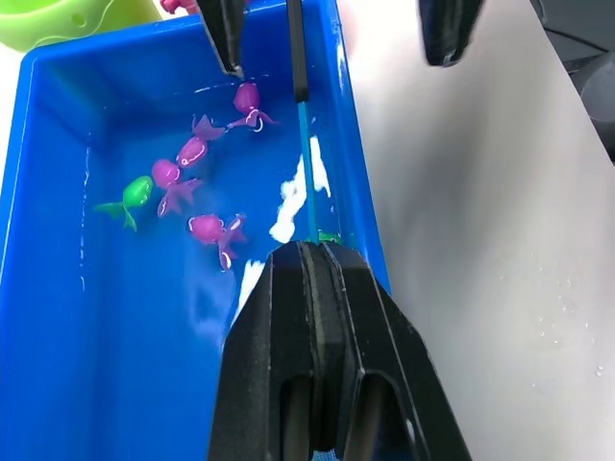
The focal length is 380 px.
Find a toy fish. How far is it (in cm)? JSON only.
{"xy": [246, 101], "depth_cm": 23.6}
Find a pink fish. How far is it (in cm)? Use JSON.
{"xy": [165, 172], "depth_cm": 23.4}
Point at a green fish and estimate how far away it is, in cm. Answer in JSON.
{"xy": [137, 192], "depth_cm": 22.8}
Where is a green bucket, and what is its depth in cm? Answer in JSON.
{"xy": [54, 18], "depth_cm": 22.9}
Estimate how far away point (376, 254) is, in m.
0.166
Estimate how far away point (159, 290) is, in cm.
22.1
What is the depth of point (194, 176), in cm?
23.7
